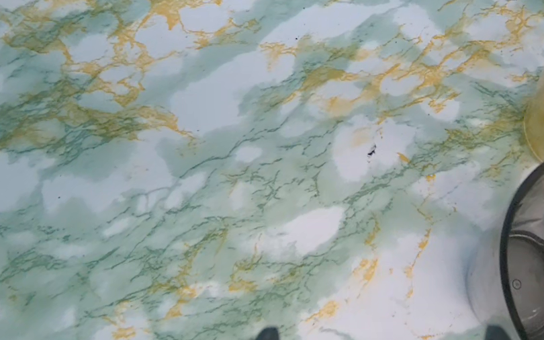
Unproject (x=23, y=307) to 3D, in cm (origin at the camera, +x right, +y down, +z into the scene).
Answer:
(-14.4, 7.3, 33.5)

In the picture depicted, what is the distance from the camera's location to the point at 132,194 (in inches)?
13.30

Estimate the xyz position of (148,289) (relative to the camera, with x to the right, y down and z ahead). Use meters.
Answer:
(-0.071, 0.066, 0.320)

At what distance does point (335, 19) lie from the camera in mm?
336

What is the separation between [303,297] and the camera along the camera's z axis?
29.7cm

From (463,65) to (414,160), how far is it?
0.256 feet

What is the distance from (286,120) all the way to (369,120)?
59mm

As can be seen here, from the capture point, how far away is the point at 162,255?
1.060 ft

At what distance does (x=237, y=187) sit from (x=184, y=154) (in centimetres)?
4.5

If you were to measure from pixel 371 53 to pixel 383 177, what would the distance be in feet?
0.289

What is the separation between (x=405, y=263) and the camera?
0.286 metres

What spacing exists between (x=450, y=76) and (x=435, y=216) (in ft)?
0.315

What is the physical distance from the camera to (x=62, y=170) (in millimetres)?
353

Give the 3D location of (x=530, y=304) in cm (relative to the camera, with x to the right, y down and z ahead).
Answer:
(15.5, 7.6, 25.8)

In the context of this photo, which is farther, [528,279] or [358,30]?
[358,30]

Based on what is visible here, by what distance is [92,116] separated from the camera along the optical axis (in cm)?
35.9

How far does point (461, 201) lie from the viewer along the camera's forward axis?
0.285 m

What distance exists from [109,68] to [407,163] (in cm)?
23.1

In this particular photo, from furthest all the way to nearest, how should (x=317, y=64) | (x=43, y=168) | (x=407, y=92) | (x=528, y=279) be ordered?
(x=43, y=168)
(x=317, y=64)
(x=407, y=92)
(x=528, y=279)

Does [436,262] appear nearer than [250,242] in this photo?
Yes

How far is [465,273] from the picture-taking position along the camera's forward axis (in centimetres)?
27.5

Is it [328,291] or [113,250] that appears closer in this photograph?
[328,291]

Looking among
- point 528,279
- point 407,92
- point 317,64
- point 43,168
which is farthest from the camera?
point 43,168
